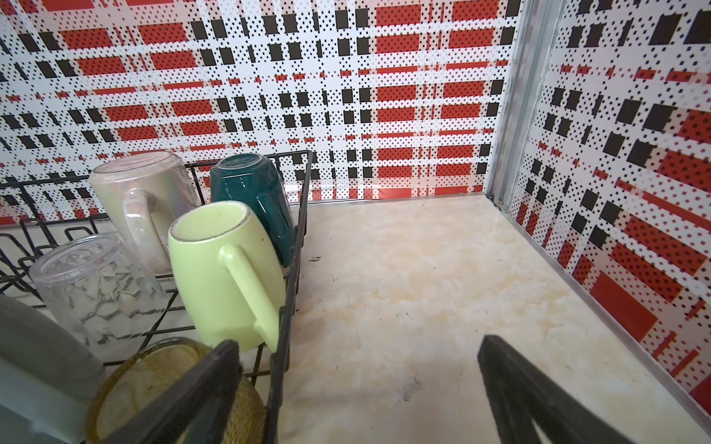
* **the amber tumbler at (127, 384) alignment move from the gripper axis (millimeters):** left 117, down 40
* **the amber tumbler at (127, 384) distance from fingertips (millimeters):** 124
